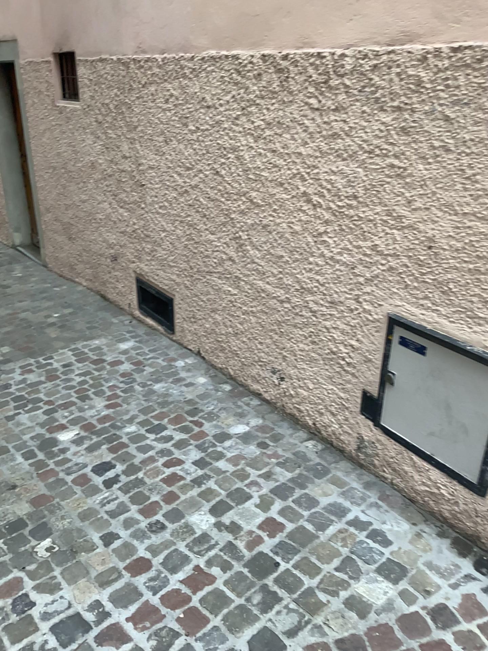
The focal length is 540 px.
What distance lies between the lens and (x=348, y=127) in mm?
2133

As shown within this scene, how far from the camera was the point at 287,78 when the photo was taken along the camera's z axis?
2.39 m

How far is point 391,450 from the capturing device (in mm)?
2320

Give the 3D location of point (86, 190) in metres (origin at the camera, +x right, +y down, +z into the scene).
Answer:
(-1.24, -1.01, 4.31)

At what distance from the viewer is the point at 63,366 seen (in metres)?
3.60

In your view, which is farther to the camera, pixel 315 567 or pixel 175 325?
pixel 175 325

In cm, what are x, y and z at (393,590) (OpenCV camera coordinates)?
(51, 92, 184)

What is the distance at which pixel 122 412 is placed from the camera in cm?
301

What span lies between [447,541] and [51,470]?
1725 mm

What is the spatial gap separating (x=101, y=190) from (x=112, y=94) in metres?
0.73

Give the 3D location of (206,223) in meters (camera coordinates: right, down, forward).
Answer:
(-0.22, -0.56, 3.18)

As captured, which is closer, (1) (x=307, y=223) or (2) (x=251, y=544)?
(2) (x=251, y=544)

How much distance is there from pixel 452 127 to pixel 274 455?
1616 millimetres

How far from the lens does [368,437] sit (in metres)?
2.42

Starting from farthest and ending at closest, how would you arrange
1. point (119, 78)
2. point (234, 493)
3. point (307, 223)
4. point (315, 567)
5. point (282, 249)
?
point (119, 78)
point (282, 249)
point (307, 223)
point (234, 493)
point (315, 567)

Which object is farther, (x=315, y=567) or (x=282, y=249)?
(x=282, y=249)

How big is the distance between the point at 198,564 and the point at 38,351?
241 centimetres

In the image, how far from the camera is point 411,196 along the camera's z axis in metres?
1.96

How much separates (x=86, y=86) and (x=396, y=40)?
2.65 meters

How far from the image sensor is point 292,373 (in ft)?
9.32

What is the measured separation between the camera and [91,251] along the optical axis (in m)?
4.53

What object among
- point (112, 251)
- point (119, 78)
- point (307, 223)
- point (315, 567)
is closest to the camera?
point (315, 567)

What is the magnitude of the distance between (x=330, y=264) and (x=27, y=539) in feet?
5.45
